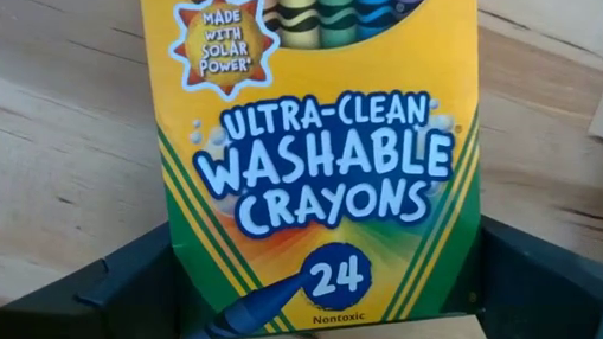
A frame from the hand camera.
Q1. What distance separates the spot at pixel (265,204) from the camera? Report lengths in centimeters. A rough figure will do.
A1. It's roughly 8 cm from the lens.

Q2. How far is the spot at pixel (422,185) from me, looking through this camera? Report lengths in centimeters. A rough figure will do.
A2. Around 8 cm.

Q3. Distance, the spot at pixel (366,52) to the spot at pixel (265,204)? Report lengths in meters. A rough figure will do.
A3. Somewhere around 0.04 m.

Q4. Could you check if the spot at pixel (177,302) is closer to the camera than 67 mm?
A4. No.

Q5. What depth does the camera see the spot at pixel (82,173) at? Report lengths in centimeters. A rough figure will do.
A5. 11 cm, roughly.

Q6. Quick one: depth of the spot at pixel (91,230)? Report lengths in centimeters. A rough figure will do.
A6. Somewhere near 11 cm.

